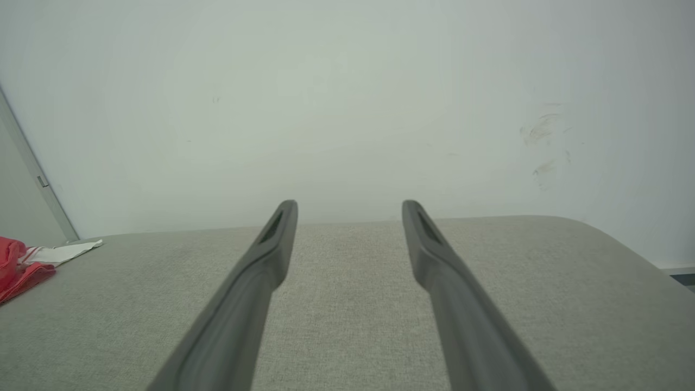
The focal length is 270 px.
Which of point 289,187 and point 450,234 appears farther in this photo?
point 289,187

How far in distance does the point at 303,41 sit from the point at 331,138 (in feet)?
0.705

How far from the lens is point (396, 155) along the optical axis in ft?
2.066

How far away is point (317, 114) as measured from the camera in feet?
2.023

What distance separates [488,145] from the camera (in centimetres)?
59.9

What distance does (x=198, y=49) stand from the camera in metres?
0.594

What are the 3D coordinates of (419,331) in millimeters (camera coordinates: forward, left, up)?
(258, -72, -136)

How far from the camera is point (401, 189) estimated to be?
25.94 inches

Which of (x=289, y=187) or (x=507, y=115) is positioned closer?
(x=507, y=115)

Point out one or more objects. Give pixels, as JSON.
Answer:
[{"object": "garment", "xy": [16, 265]}]

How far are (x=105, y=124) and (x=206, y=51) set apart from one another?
0.370 meters

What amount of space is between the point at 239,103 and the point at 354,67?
0.285 m

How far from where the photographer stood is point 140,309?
325 mm

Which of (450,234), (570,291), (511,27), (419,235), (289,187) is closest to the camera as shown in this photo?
(419,235)

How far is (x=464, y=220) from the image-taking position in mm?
473

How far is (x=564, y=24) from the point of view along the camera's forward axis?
49.8cm

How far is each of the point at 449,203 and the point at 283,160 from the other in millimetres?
429

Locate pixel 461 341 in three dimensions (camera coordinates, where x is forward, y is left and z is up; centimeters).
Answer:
(6.1, -2.7, -3.5)
